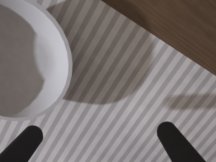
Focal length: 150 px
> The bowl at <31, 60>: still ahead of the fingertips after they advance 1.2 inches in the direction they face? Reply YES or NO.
YES.
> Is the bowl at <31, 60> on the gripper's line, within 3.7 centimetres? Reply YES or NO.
NO.
